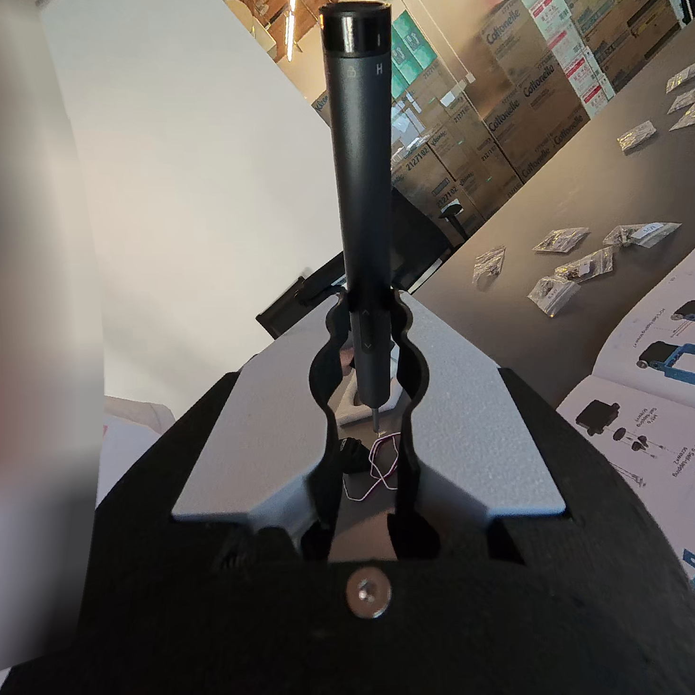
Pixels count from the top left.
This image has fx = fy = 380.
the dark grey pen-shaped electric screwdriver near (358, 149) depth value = 0.10 m
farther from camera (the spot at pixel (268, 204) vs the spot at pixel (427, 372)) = the spot at pixel (268, 204)
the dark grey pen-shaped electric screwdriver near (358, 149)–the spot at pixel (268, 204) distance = 2.56 m
